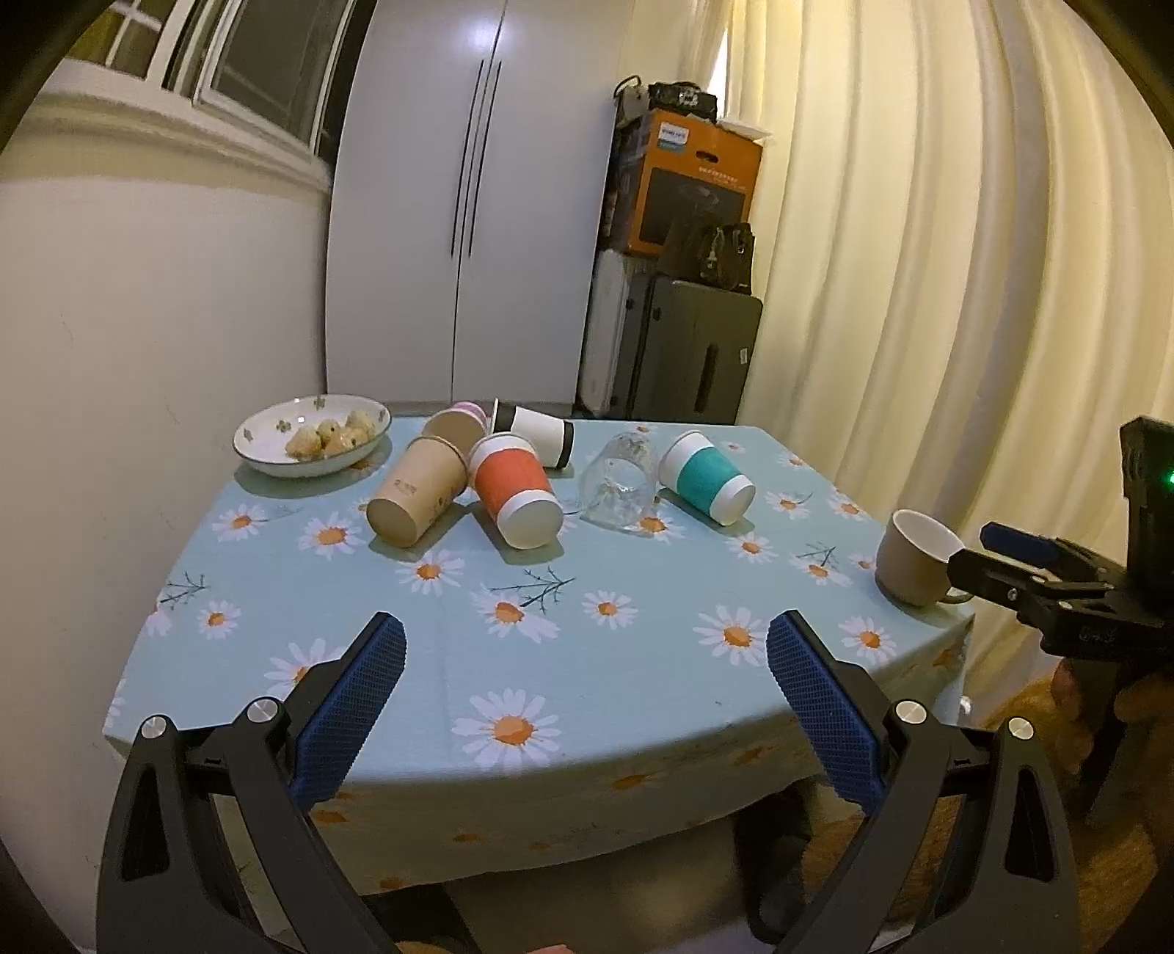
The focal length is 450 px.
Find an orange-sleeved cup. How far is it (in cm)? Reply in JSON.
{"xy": [511, 485], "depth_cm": 37.0}
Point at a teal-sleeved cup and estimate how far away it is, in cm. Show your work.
Position in the image: (695, 468)
Edges: (669, 447), (745, 512)
Span in pixels = √((745 − 669)² + (512 − 447)²) = 100 px
Physical span ≈ 10.7 cm
Distance from the camera = focal length × physical span ÷ span in pixels = 450 × 10.7 ÷ 100 = 48.1 cm
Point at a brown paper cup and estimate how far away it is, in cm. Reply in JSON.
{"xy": [430, 475], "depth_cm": 37.1}
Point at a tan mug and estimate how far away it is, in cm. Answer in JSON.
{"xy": [915, 551], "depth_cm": 34.8}
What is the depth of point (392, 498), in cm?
33.7
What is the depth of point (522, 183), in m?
1.357
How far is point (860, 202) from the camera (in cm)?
89.6
